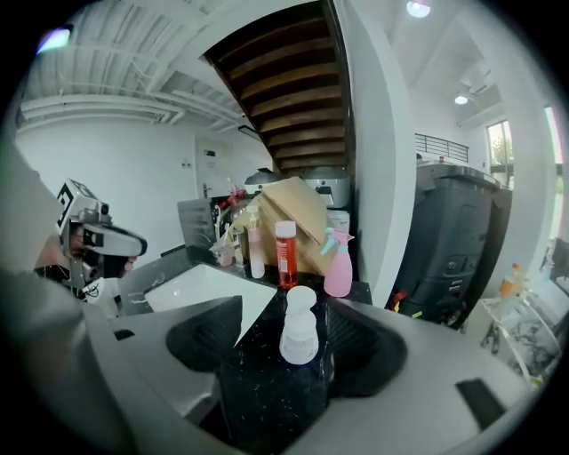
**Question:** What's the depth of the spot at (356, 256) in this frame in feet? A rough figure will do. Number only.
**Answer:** 5

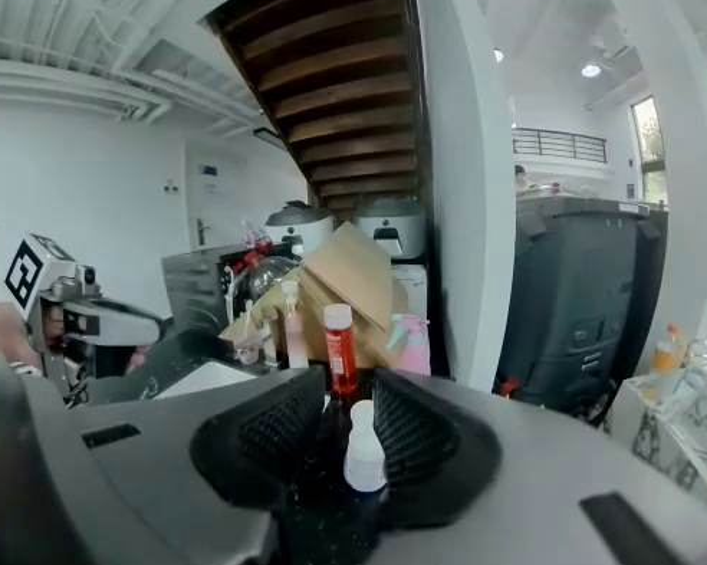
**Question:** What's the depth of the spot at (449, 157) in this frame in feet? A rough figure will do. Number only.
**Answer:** 4

